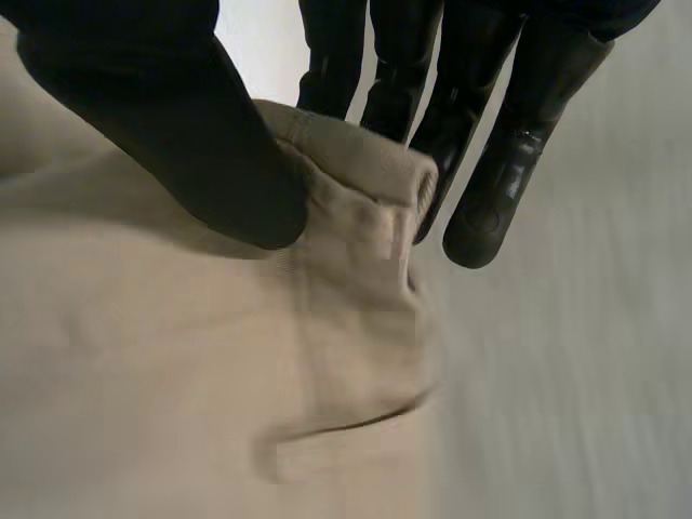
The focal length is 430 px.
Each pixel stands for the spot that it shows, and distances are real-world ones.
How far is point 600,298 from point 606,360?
0.078 metres

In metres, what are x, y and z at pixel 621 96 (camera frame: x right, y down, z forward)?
(0.381, -0.218, 0.576)

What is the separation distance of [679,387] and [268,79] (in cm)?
61.8

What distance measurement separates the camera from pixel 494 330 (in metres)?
0.587

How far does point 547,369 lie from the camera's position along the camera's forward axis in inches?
21.92

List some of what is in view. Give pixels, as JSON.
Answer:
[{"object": "shorts", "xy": [357, 162]}]

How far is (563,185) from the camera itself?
0.585 meters

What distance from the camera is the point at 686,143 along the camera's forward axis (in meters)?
0.542

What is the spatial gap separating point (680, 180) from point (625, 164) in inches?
2.53

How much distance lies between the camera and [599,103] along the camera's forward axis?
0.584 m

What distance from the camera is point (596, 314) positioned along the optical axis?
54.7 cm

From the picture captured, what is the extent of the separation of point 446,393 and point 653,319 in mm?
277

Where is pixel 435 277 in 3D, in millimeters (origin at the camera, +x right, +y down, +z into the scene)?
(136, 31, 625)

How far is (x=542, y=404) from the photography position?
0.553 m

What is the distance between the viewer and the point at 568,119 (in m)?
0.594
